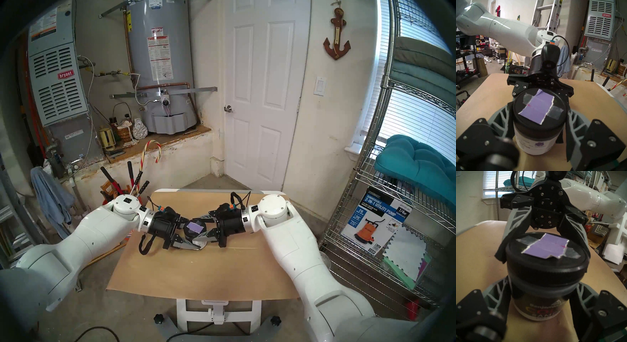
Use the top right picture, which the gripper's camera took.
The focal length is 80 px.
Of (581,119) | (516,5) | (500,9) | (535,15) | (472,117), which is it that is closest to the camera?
(581,119)

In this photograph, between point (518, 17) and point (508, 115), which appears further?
point (518, 17)

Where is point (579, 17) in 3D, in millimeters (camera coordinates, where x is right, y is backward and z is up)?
(653, -1235, 1147)

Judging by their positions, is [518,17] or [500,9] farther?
[500,9]

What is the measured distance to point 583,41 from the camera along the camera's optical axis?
1.35m

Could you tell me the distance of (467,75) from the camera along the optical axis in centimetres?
146.2

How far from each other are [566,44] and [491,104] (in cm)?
142.3

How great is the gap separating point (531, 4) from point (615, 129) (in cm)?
231.7

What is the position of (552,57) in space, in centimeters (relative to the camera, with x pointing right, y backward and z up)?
(2.0, -14.1, 4.7)

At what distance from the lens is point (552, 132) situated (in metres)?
0.09

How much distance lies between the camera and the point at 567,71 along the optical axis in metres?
1.13

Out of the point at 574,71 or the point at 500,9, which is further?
the point at 500,9

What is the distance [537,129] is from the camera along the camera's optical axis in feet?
0.27

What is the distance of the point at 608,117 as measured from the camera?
201 mm

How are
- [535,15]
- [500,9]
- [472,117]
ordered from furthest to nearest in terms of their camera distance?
[500,9]
[535,15]
[472,117]

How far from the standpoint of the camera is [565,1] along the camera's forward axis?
100.6 cm

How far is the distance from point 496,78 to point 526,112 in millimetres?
265

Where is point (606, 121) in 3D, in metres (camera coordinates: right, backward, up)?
(0.164, -0.190, -0.091)

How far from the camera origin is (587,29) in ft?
3.27

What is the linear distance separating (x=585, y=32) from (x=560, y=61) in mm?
539

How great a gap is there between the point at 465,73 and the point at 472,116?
1940 millimetres

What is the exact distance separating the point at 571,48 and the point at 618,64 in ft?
2.64

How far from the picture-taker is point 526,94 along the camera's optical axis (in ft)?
0.38
